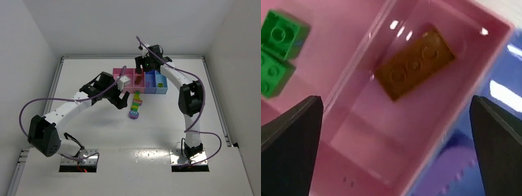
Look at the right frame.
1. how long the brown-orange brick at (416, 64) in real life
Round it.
6 cm
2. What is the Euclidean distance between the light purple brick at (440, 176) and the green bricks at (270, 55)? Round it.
17 cm
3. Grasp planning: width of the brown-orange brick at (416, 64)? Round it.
3 cm
